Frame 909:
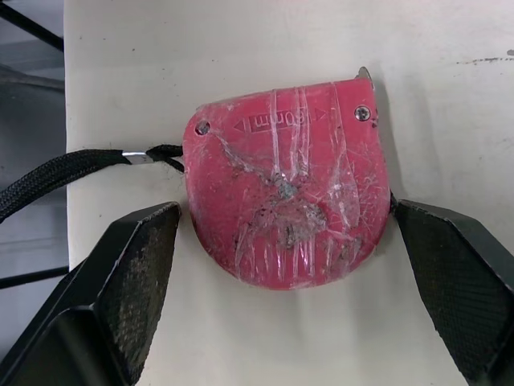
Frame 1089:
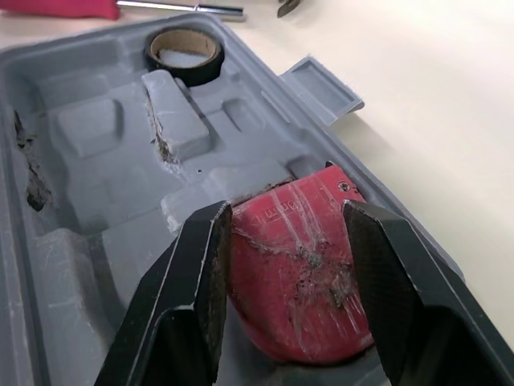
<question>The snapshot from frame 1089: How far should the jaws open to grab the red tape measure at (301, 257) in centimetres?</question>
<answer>3.7 cm</answer>
